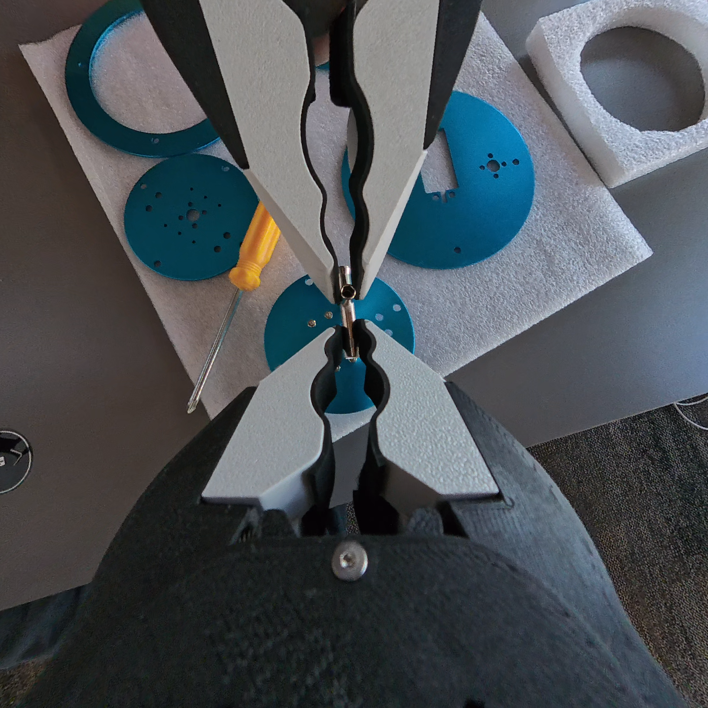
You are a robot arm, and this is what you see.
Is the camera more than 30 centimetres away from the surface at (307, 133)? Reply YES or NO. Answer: NO.
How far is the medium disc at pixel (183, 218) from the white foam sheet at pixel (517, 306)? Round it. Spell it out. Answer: Twenty-one centimetres.
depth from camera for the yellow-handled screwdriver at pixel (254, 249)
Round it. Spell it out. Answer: Sixteen centimetres.
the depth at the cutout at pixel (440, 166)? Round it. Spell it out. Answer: Nineteen centimetres.
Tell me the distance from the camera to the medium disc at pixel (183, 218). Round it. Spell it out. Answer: Eighteen centimetres.
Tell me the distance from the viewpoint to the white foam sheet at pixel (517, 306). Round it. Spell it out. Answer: Eighteen centimetres.
